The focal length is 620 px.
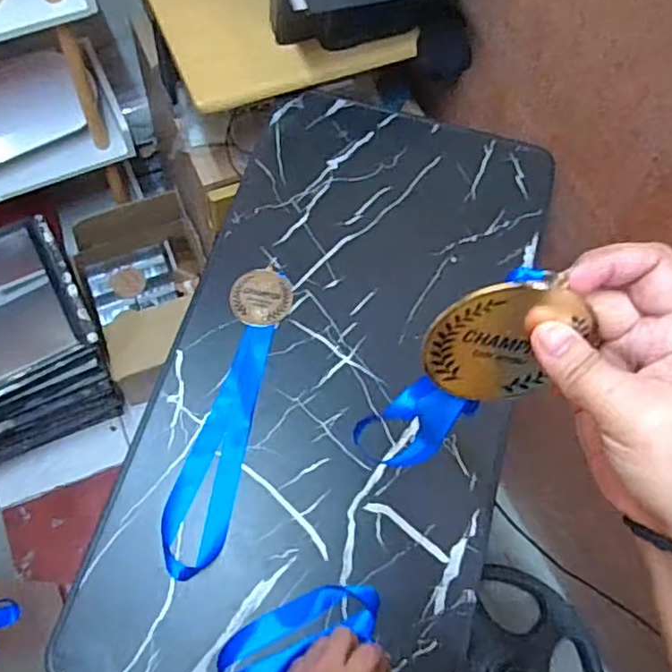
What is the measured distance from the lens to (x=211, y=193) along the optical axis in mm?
1016

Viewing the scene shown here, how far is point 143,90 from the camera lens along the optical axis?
135.2 centimetres

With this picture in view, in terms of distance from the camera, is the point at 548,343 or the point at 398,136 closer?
the point at 548,343

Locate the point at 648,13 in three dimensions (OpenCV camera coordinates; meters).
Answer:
(0.327, -0.340, 0.695)

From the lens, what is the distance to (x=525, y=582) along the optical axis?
53.88 inches

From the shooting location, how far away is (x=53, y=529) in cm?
128.9

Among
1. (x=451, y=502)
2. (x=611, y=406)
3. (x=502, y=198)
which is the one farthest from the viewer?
(x=502, y=198)

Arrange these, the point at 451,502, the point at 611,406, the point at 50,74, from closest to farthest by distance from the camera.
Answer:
the point at 611,406 → the point at 451,502 → the point at 50,74

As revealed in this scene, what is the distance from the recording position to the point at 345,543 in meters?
0.66

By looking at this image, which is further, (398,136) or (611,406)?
(398,136)

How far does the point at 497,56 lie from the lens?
92.0cm

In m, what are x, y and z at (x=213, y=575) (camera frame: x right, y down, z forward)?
(-0.129, 0.249, 0.628)

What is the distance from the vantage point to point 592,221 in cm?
89.6

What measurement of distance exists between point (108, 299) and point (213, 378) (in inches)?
32.95

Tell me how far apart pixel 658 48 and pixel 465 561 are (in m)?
0.58

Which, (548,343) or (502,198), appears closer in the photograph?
(548,343)

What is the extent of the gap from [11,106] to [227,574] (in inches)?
46.02

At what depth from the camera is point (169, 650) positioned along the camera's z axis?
596mm

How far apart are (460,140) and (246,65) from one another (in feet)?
1.04

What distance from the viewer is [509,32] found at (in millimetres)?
882

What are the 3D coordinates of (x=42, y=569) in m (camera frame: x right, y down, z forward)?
(-0.632, 0.501, 1.267)

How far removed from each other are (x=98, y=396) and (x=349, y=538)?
31.63 inches

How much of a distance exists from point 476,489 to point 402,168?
0.43m
